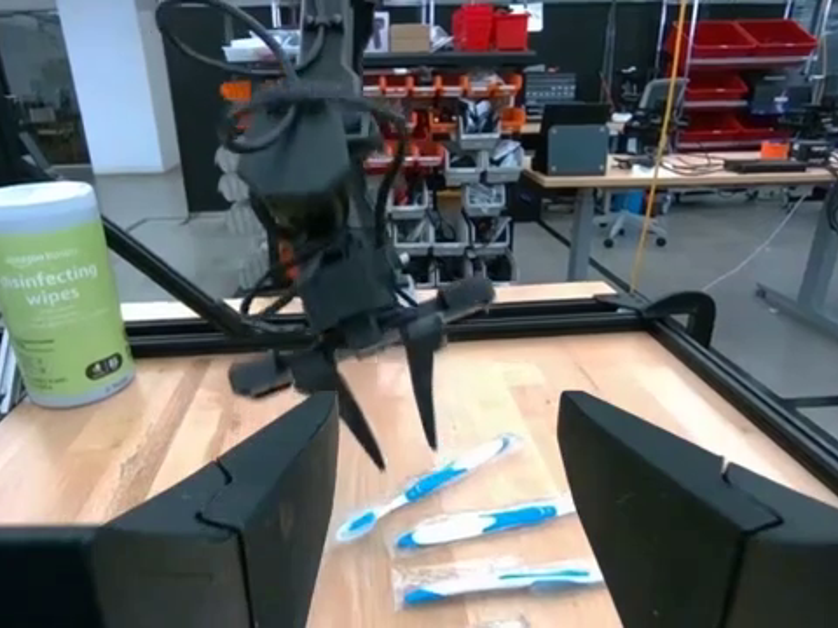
Operator: To push the pale-green wipes canister near [51, 295] off the farther of the photo's left and right edges, which side of it do I poke, left or right?
Robot: Left.
Operator: Pulling the pale-green wipes canister near [51, 295] to centre it in the picture: is the trailing edge its right or left side?
Robot: Left.
